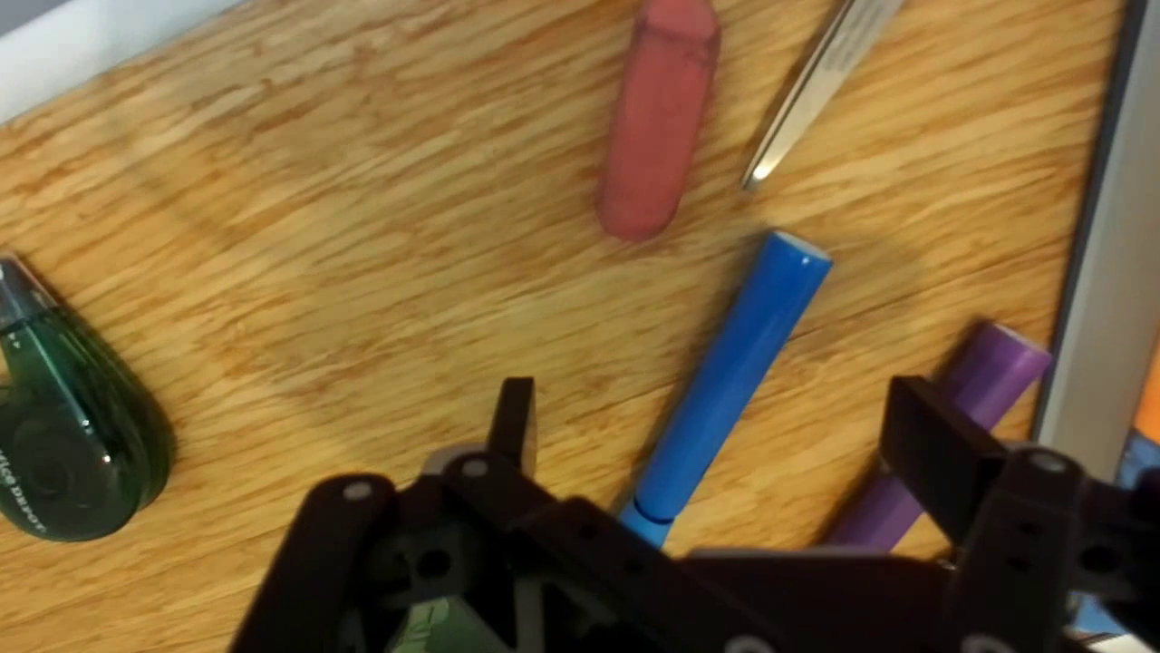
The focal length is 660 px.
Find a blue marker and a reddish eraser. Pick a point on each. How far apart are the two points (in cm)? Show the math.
Blue marker: at (787, 275), depth: about 17.6 cm
Reddish eraser: at (671, 66), depth: about 16.2 cm
Difference across the image: about 5.9 cm
Depth difference = 17.6 - 16.2 = 1.4 cm
Straight-line distance = sqrt(difference across the image^2 + depth difference^2) = sqrt(5.9^2 + 1.4^2) = 6.1 cm
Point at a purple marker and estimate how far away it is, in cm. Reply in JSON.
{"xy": [1004, 361], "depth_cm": 18.4}
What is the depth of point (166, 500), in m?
0.218
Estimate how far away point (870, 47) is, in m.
0.167
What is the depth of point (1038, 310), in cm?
19.3
